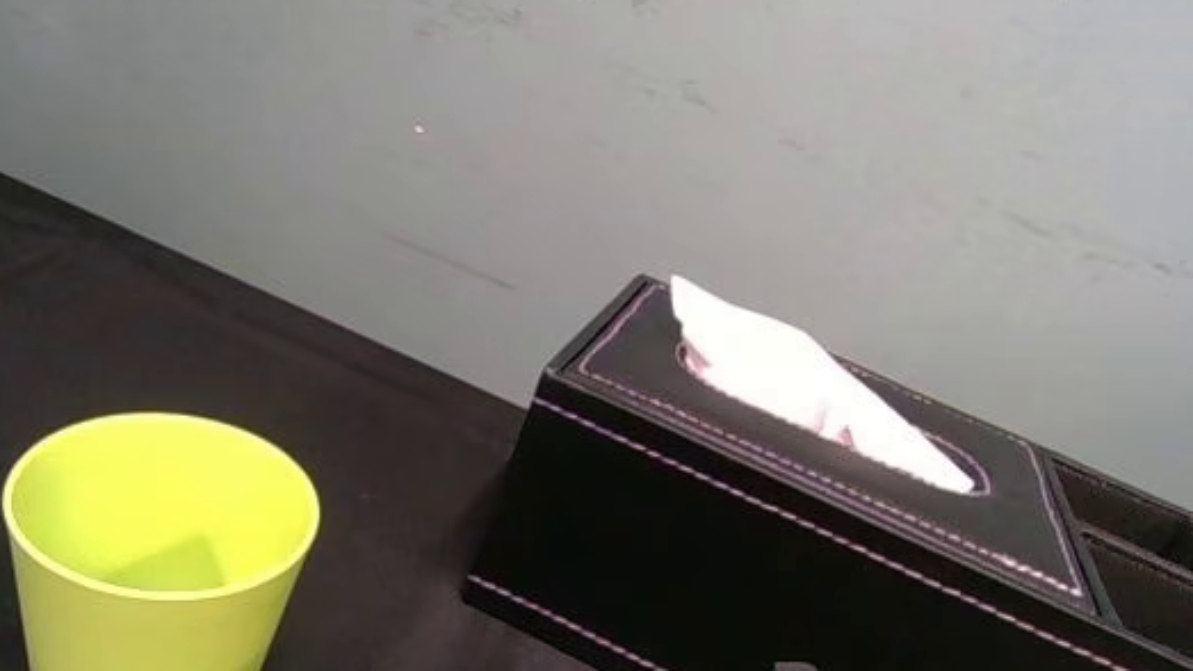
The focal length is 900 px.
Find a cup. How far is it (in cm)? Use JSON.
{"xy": [160, 530], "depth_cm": 22.7}
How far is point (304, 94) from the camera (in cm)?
70.6
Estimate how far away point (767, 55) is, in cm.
58.5
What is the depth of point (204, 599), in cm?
17.0
